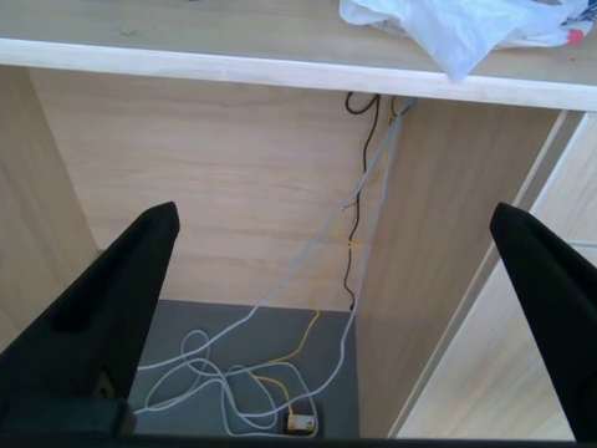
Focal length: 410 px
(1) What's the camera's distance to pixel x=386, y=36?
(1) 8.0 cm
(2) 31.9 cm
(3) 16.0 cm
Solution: 2
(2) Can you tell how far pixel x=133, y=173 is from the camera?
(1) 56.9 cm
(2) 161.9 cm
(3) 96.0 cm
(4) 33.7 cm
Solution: 3
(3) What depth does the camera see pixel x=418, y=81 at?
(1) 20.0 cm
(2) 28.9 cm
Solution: 2
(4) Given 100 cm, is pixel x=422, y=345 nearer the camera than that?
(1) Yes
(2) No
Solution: 1
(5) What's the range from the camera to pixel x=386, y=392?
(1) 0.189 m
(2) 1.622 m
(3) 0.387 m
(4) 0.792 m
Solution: 4
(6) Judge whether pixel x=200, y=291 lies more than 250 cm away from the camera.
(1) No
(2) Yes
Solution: 1
